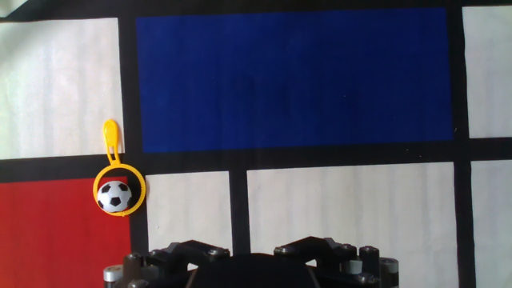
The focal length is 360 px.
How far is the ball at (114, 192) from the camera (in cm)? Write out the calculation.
Actual size ≈ 3.3 cm
Opposite edges: (114, 181), (114, 211)
Apparent size = 211 − 181 = 30 px
Depth = focal length × actual size / apparent size = 360 × 3.3 / 30 = 39.6 cm
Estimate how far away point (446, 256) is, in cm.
43.0
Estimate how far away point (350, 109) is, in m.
0.428
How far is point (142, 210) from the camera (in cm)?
42.4
